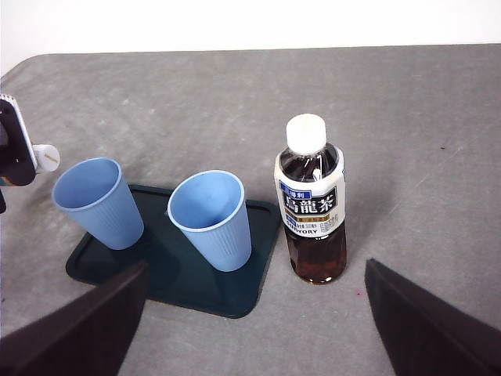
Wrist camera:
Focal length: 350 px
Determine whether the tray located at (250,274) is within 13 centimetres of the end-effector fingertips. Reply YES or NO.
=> NO
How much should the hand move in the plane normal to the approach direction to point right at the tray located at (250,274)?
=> left: 0.7 centimetres and down: 17.6 centimetres
